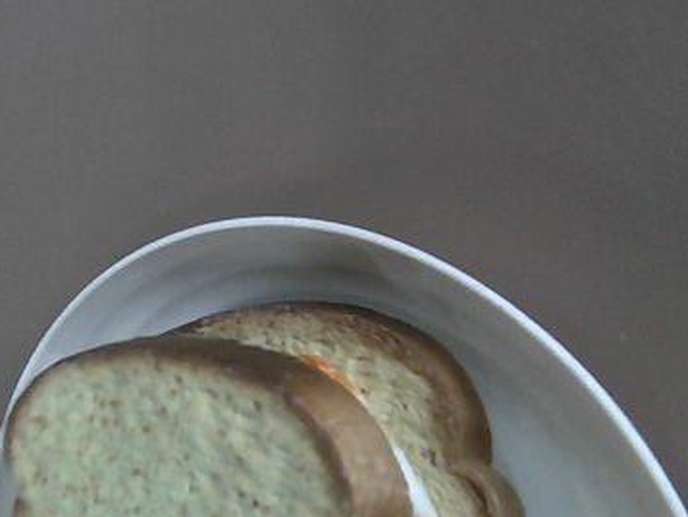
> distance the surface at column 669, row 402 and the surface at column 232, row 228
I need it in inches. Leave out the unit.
4.0
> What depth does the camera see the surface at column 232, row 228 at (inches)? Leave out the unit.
8.2
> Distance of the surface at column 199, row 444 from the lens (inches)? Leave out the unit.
6.8
